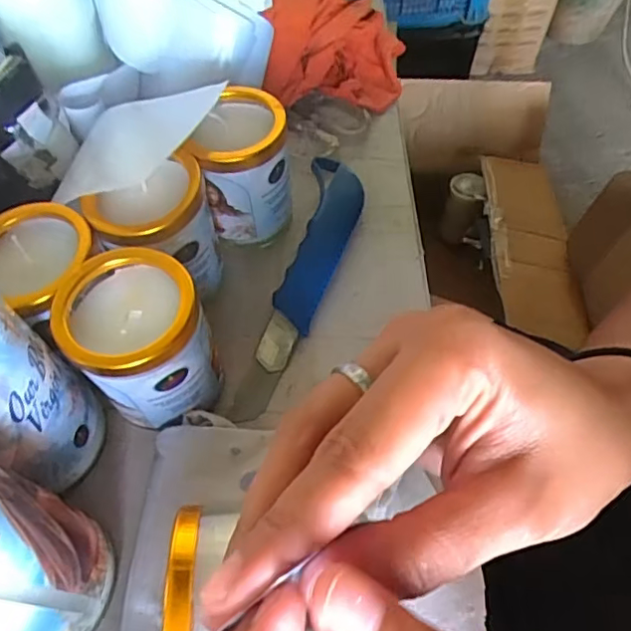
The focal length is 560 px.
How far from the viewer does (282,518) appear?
0.416 ft

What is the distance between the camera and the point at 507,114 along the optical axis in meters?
1.00

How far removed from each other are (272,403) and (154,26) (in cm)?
26.3

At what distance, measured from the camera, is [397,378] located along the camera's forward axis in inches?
5.65

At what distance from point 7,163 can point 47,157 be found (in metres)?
0.02

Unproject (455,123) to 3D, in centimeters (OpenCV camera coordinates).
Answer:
(24.9, -34.1, 99.6)

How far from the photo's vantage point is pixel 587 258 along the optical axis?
854 millimetres

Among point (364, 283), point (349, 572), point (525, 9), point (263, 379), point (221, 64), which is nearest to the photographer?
point (349, 572)

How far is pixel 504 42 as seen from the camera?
5.192 feet

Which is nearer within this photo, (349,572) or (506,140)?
(349,572)

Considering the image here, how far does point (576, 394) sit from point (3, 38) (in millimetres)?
415

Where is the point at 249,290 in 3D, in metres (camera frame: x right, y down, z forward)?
(-0.041, -0.016, 0.345)

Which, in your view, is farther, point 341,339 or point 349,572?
point 341,339

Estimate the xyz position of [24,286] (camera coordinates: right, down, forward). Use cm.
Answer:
(-13.8, -1.4, 26.6)

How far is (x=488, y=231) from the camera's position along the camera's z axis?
897 millimetres

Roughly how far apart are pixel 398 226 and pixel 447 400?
0.792 ft

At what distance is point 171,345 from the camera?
23.8cm

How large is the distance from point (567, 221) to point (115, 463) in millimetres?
1366

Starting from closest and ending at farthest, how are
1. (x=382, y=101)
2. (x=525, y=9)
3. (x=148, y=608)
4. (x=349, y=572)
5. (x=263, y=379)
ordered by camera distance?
(x=349, y=572)
(x=148, y=608)
(x=263, y=379)
(x=382, y=101)
(x=525, y=9)

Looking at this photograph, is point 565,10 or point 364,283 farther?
point 565,10

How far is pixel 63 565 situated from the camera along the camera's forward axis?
0.674 feet

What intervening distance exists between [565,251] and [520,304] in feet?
0.41

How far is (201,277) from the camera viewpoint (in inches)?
12.26
